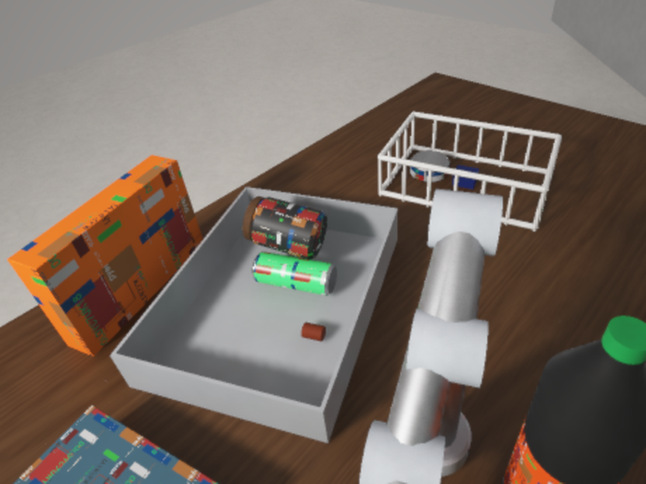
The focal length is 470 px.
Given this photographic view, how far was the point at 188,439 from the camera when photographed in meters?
0.63

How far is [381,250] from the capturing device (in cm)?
75.3

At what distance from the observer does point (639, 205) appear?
895 millimetres

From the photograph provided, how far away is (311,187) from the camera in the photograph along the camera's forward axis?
3.396ft

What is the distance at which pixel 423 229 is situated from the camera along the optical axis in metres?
0.90

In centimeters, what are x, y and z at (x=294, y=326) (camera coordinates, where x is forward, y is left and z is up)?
(74.7, 4.4, -13.1)

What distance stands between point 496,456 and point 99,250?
60.2 cm

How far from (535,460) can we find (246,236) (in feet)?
1.76

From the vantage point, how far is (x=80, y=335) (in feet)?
2.33

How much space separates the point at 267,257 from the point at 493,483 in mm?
457

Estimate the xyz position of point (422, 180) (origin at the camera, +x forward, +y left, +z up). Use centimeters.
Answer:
(100.9, -21.4, 13.5)

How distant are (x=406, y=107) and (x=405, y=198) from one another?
0.44 metres

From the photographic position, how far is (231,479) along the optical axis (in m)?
0.58

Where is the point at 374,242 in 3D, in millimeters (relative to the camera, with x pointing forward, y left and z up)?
(878, -96, 1)

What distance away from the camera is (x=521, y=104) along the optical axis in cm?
125.0

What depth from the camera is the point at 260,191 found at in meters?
0.91

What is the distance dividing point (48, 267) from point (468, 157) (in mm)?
837

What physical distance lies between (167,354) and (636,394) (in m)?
0.61
